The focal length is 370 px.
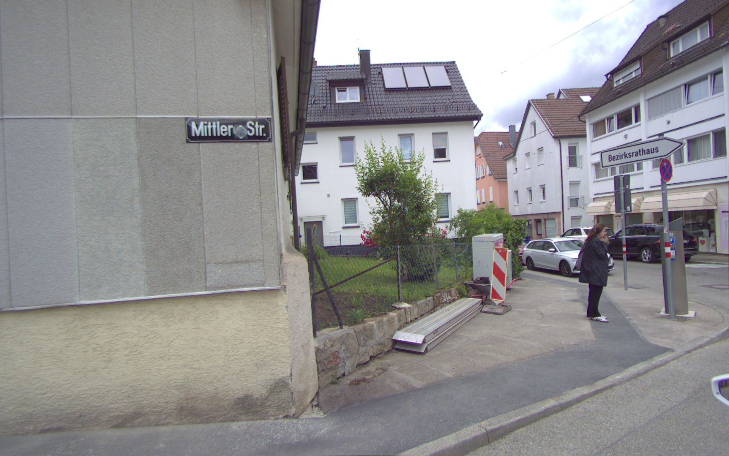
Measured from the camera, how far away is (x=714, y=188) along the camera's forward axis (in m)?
18.0

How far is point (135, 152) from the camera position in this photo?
2.66m

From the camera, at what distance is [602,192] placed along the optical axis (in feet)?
84.3

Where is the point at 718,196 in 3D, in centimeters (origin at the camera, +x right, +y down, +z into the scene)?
(1678, -158, 1786)

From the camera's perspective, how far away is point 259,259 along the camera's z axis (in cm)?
281

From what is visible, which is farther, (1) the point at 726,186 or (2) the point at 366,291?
(1) the point at 726,186

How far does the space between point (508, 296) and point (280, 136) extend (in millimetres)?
6886

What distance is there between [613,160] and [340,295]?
5933 mm

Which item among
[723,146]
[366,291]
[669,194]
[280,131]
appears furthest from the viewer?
[669,194]

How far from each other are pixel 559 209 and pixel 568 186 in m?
2.15

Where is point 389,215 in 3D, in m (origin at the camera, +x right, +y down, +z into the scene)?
(0.48, -0.31, 8.00)

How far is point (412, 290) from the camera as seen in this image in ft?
21.2

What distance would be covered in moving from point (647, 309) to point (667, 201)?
16.5 meters

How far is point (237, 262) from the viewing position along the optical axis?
9.12 ft

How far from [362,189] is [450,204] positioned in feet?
41.0

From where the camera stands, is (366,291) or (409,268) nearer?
(366,291)

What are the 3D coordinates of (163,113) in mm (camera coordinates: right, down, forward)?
(-1467, -813, 2686)

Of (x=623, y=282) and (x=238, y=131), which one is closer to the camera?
(x=238, y=131)

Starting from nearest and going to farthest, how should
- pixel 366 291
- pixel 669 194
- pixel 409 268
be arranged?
pixel 366 291
pixel 409 268
pixel 669 194

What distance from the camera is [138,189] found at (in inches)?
104

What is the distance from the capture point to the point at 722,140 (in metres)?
17.2

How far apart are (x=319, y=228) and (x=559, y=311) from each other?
13.3 metres

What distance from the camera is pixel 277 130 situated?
425 centimetres
